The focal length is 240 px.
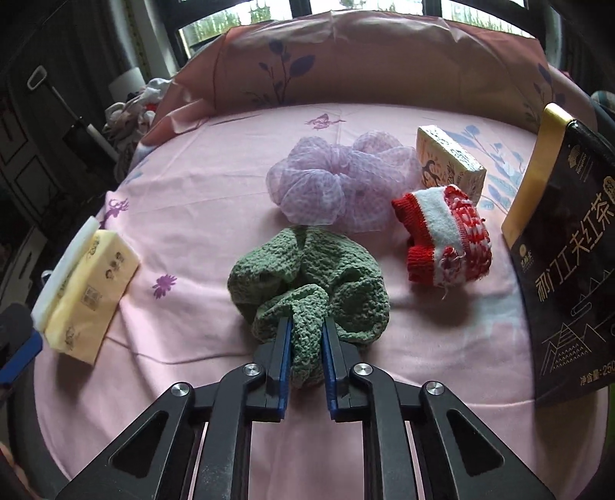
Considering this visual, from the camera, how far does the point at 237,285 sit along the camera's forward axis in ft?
0.421

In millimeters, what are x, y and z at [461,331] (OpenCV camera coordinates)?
(93, 41, 116)

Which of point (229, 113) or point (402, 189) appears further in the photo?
point (229, 113)

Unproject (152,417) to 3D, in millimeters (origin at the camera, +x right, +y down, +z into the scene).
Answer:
(-47, 47, 50)

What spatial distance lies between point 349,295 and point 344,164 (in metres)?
0.103

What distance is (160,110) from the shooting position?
37.8 centimetres

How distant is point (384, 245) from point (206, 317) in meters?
0.133

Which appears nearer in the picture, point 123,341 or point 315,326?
point 315,326

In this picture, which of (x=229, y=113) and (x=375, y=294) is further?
(x=229, y=113)

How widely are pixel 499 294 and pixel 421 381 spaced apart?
84mm

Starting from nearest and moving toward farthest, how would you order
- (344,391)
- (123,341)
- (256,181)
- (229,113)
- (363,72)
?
1. (344,391)
2. (123,341)
3. (256,181)
4. (363,72)
5. (229,113)

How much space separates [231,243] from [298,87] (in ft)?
1.264

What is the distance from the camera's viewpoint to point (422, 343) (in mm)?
118

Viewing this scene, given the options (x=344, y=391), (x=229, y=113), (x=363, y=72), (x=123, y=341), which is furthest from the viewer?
(x=229, y=113)

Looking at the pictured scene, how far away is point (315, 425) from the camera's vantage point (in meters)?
0.103

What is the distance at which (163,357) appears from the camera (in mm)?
136

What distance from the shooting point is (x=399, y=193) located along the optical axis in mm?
156

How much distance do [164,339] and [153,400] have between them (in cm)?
4.7

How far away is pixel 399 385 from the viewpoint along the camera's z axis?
0.073 metres

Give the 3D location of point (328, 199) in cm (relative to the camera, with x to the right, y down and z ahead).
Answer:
(1.4, -4.1, 14.7)

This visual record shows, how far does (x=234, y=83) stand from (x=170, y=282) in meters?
0.458

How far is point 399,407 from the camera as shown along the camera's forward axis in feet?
0.191

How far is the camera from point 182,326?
0.149 m
